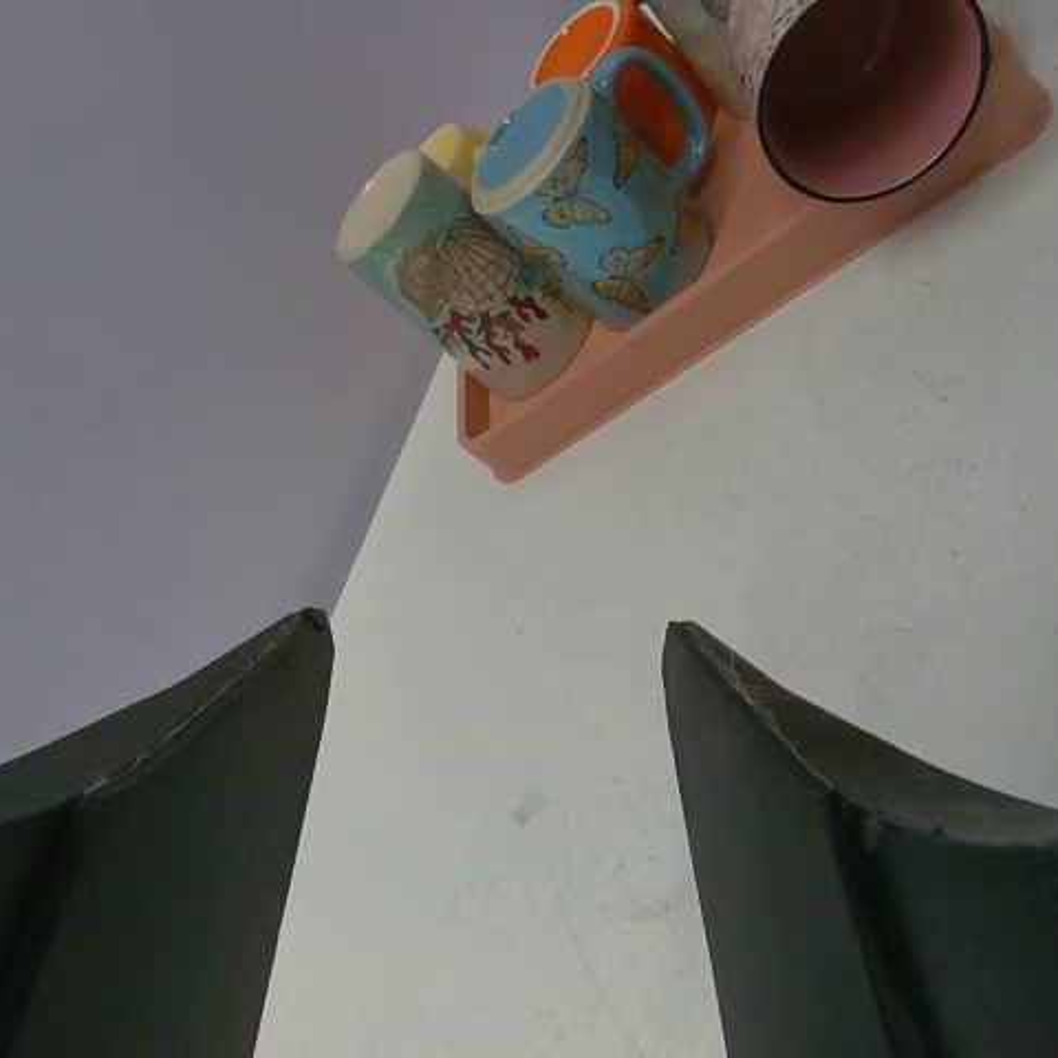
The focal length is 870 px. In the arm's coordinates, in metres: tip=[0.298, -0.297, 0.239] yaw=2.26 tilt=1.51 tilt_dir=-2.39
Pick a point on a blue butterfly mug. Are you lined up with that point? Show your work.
Blue butterfly mug: pixel (565, 181)
Going straight down, the gripper lands at: (972, 879)
Error right in the image ≈ -0.063 m
Error up in the image ≈ 0.311 m
Image right, in the arm's axes = (cos(yaw), sin(yaw)) = (cos(2.26), sin(2.26)) = (-0.636, 0.772)
Image up, in the arm's axes = (-sin(yaw), cos(yaw)) = (-0.772, -0.636)
Move = error right × image right + error up × image up = -0.063 × (-0.636, 0.772) + 0.311 × (-0.772, -0.636) = (-0.200, -0.246) m
Target = tip + move = (0.298, -0.297) + (-0.200, -0.246) = (0.098, -0.543) m
Length of the move = √((-0.200)² + (-0.246)²) = 0.317 m
Lined up (within 0.02 m)? 0.317 ≥ 0.02, so no
